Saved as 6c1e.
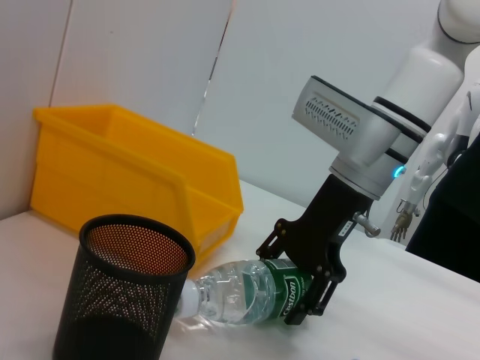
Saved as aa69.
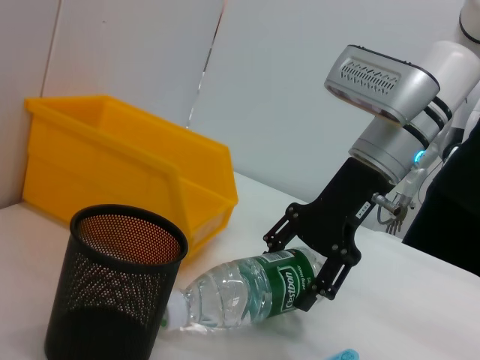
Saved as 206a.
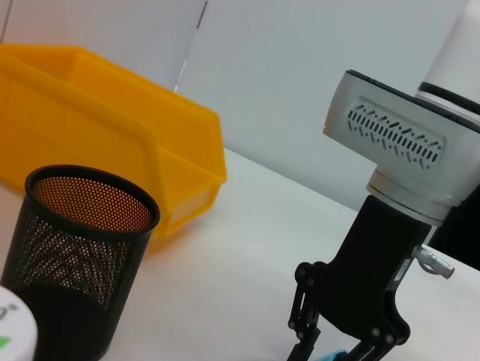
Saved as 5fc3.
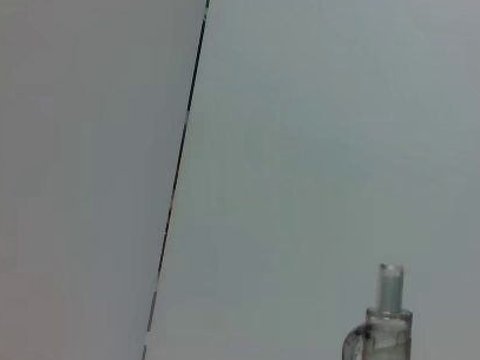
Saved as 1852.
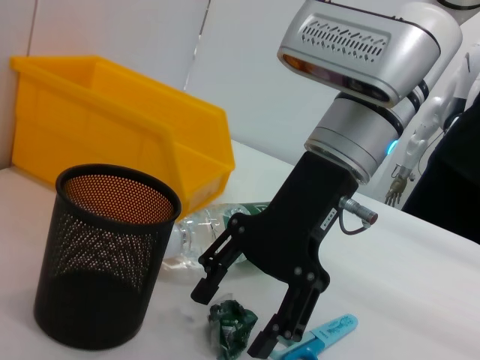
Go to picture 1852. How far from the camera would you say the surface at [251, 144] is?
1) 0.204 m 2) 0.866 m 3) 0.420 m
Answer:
2)
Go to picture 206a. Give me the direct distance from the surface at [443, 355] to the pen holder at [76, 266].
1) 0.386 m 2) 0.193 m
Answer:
1)
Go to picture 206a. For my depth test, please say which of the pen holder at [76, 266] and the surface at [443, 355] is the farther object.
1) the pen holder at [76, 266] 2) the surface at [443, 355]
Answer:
2)
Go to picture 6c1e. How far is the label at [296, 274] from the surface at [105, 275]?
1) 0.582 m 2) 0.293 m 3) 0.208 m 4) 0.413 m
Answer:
3)
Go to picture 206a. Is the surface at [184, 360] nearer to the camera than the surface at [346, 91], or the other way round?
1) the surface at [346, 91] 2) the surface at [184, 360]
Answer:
1)
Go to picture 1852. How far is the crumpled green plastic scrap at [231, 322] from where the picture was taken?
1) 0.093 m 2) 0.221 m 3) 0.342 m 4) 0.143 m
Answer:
3)
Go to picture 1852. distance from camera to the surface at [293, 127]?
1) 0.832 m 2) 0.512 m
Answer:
1)
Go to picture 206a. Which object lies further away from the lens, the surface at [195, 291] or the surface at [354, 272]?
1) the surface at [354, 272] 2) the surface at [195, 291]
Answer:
2)
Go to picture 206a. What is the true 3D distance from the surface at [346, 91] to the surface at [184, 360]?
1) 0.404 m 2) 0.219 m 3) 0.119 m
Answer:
2)
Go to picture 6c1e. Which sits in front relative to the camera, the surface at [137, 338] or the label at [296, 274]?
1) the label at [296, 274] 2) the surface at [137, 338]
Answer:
2)
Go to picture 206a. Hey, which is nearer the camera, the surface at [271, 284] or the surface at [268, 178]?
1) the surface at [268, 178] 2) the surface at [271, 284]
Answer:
2)
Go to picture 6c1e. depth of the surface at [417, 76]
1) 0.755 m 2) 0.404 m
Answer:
2)
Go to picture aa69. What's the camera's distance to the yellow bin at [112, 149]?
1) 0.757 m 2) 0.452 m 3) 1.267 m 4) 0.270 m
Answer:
2)
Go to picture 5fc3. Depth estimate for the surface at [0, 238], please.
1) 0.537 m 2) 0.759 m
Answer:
1)
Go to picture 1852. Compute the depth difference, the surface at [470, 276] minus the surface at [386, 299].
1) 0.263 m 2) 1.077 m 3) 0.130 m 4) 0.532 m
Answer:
3)
